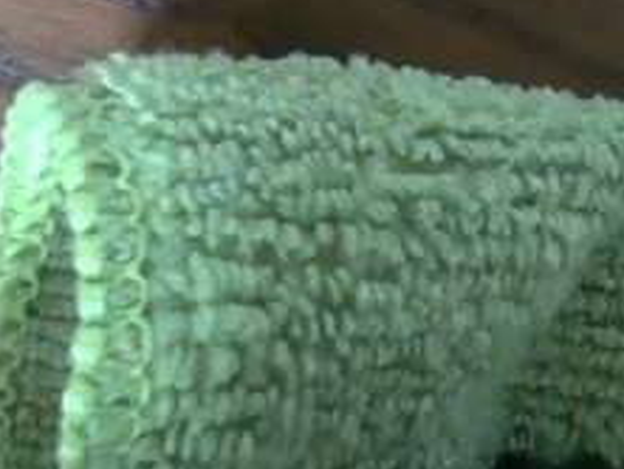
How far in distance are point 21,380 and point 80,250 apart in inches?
0.72

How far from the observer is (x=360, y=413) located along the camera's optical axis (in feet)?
0.259

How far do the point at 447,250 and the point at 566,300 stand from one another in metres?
0.016

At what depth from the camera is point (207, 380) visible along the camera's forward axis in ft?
0.244

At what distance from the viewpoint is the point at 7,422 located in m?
0.087

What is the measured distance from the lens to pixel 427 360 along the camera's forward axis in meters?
0.080

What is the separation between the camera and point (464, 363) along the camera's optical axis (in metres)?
0.081

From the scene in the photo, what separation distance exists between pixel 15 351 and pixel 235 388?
0.071 feet

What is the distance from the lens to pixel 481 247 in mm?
78

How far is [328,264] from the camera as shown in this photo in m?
0.076

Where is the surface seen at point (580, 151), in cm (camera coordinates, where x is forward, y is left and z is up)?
(7.9, -2.4, 0.7)

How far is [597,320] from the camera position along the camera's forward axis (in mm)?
87

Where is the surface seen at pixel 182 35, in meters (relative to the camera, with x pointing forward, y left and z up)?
(0.090, 0.012, 0.019)

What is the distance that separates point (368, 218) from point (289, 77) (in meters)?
0.014

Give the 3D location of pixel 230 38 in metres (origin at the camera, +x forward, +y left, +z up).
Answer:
(0.090, 0.007, 0.019)

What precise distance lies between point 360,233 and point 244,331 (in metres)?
0.012

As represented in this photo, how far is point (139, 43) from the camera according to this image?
90mm
